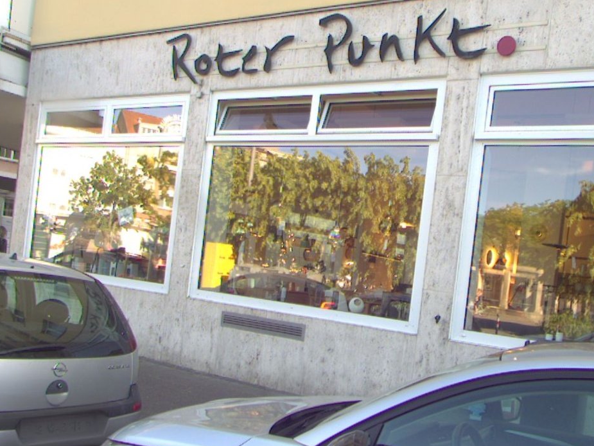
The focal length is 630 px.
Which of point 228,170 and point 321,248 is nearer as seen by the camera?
point 228,170

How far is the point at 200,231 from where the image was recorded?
27.5ft

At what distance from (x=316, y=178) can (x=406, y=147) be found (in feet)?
34.6

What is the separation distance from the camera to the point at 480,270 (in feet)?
21.5

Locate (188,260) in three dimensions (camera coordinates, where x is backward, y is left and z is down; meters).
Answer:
(-8.40, 1.40, 0.49)

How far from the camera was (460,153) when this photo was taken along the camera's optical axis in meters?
6.44

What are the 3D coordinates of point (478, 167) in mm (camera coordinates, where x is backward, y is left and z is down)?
(-6382, -1839, -537)

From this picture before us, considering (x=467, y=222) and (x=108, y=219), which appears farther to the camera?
(x=108, y=219)

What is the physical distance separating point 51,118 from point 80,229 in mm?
1821

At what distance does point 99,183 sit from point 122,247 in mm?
2637

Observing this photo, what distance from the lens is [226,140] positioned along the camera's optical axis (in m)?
8.24

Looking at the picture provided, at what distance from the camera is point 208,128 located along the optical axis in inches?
334

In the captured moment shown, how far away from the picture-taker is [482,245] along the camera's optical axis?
6.52 metres

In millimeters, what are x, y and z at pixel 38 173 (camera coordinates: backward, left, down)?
(-10431, 4052, -721)

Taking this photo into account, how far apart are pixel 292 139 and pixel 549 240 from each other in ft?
18.9

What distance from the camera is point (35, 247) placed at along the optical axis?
1047cm

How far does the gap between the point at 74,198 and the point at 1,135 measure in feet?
16.5

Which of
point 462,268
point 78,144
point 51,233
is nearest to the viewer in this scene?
point 462,268

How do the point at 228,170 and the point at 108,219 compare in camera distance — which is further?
the point at 108,219

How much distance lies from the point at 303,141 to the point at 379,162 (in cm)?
501

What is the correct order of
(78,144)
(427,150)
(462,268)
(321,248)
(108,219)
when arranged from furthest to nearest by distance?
(321,248) → (108,219) → (78,144) → (427,150) → (462,268)

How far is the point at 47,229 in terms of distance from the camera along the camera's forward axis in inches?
420

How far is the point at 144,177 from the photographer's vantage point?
15703 millimetres
